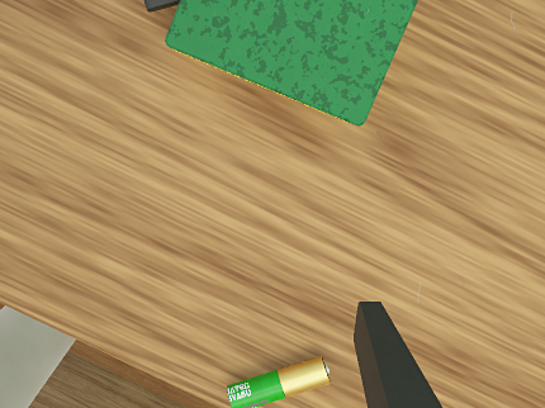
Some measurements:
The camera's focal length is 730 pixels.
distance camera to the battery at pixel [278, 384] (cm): 36.0
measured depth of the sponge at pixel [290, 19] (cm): 32.2
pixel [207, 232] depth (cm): 36.1
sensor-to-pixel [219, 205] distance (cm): 35.9
